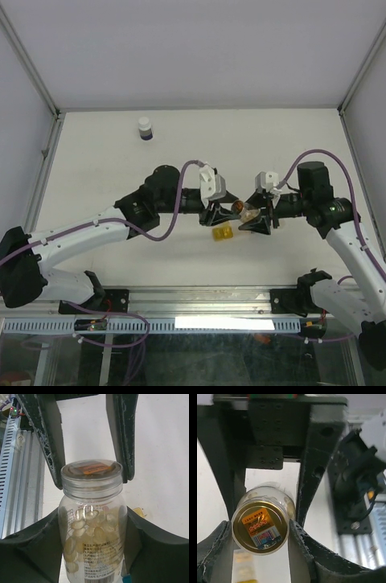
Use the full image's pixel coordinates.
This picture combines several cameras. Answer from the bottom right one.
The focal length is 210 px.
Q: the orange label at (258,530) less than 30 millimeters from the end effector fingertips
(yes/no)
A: Yes
